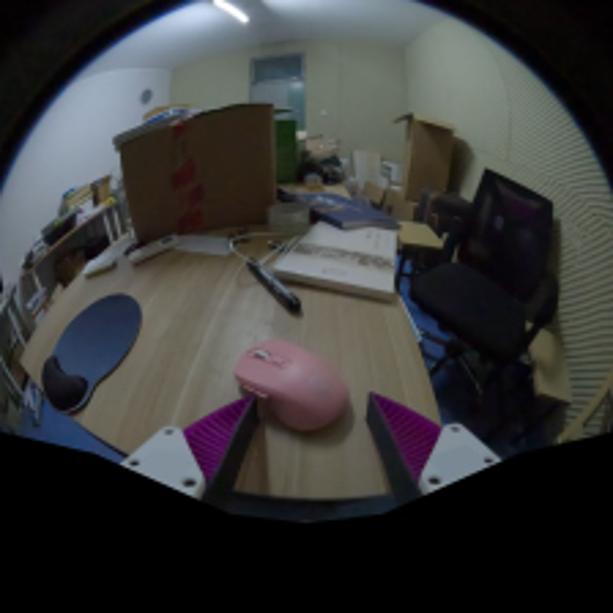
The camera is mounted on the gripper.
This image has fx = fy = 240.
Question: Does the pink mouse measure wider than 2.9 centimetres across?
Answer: Yes.

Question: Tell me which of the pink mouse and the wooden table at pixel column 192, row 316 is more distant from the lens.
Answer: The wooden table.

